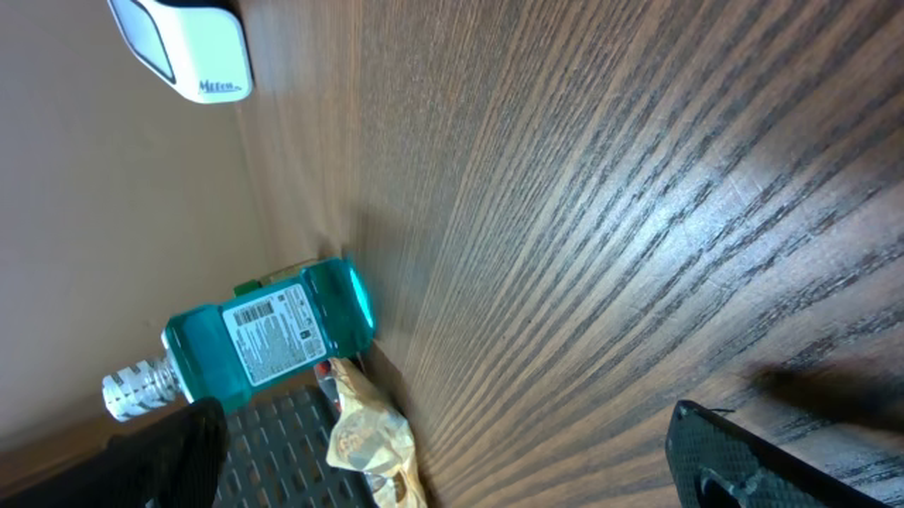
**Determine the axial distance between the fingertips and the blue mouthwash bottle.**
Approximately 7.3 inches

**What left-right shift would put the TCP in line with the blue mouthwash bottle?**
Left: 5.6 inches

